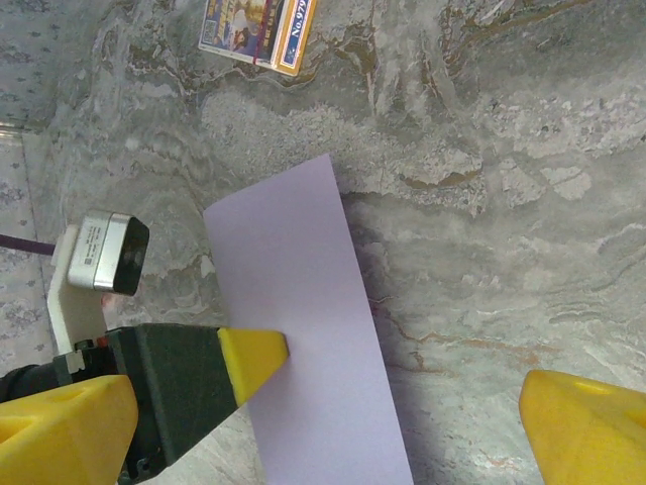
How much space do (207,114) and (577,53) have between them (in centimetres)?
24.7

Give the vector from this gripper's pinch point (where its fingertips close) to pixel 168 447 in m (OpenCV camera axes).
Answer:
(-0.065, 0.047, 0.065)

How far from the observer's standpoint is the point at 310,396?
0.653 feet

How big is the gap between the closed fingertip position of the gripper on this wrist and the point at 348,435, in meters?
0.111

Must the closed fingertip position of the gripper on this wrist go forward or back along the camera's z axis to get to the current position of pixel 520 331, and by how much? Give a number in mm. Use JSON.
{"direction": "forward", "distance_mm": 66}

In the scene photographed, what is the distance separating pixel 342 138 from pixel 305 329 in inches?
4.10

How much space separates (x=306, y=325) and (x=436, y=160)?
0.102m

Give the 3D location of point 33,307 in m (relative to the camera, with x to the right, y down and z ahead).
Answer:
(-0.509, 0.113, 0.684)

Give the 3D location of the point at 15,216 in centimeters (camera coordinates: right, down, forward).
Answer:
(-56.5, -4.8, 71.4)

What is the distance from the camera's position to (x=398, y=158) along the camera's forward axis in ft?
0.633

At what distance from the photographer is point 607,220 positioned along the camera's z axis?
137mm

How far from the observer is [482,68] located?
0.163 m

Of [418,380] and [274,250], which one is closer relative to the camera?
[418,380]

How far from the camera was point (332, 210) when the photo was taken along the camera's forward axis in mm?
197

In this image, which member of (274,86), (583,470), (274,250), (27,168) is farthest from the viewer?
(27,168)

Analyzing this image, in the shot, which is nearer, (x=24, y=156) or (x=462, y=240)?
(x=462, y=240)

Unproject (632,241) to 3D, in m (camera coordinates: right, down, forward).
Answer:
(0.105, 0.000, 0.133)

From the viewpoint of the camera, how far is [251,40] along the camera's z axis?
0.234 m

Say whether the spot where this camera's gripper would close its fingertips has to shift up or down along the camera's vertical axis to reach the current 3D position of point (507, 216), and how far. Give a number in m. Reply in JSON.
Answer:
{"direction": "up", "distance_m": 0.046}

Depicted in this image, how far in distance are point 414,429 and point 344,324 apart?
2.53 inches

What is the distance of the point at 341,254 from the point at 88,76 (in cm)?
46.5

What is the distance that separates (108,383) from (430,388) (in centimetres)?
14.7

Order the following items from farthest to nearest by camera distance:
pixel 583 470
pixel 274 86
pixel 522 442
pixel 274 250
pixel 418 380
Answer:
1. pixel 274 86
2. pixel 274 250
3. pixel 418 380
4. pixel 522 442
5. pixel 583 470

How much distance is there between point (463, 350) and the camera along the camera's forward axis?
0.577 ft

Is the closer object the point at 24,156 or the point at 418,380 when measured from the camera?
the point at 418,380

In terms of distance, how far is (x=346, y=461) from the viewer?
0.189 m

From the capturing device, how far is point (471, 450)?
0.176 metres
